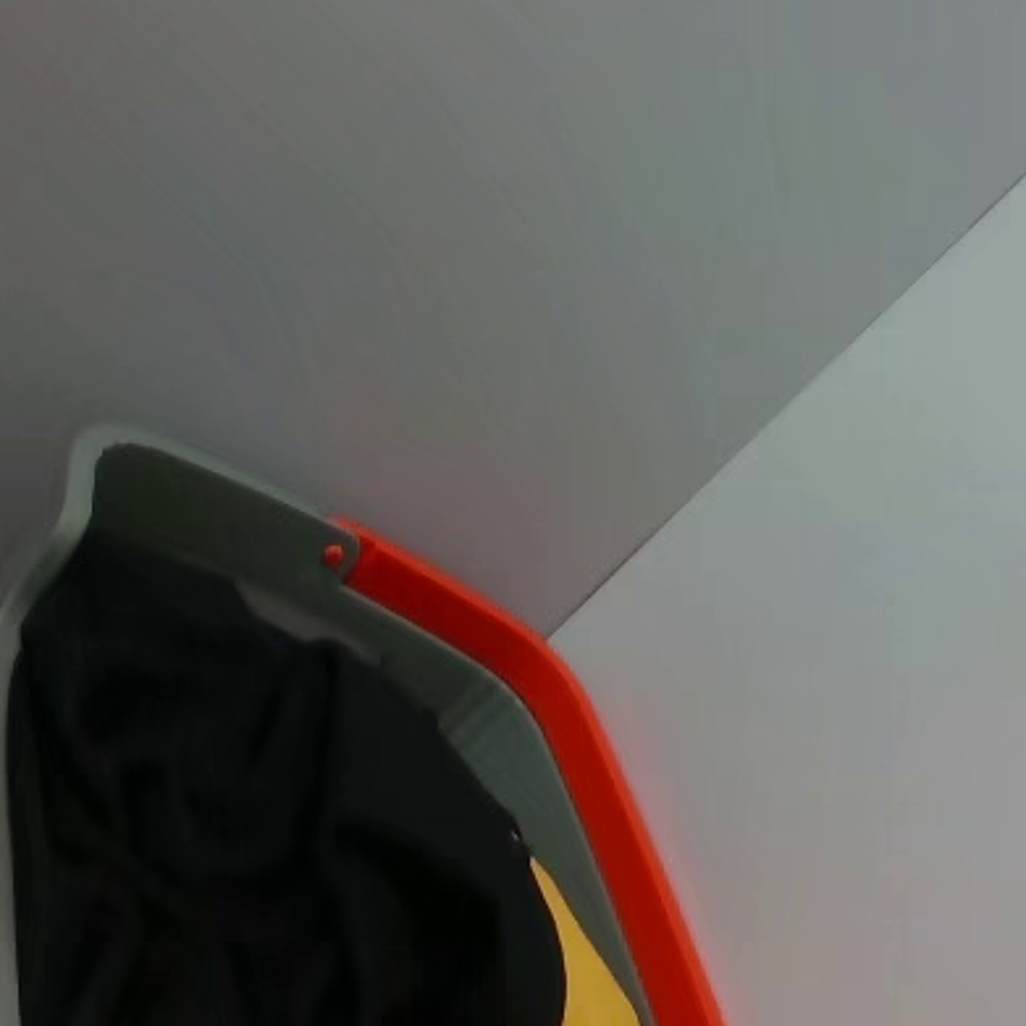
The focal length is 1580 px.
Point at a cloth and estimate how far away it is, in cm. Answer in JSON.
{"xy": [258, 843], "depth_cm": 48.5}
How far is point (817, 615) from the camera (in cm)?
67.5
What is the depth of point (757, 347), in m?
0.725
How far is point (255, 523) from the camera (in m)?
0.667
